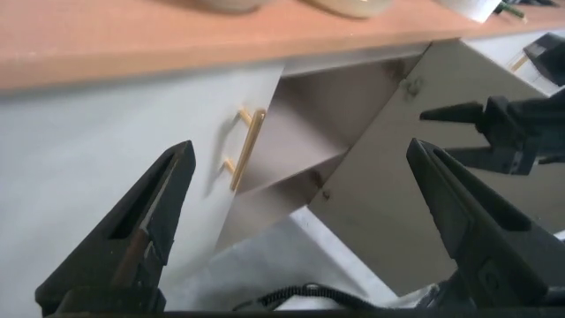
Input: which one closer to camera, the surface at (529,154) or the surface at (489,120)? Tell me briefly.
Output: The surface at (529,154), it seems.
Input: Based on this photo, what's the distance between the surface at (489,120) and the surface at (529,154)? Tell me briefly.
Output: Best guess: 2.8 inches.
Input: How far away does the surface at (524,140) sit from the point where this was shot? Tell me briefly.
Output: 12.2 inches or so.
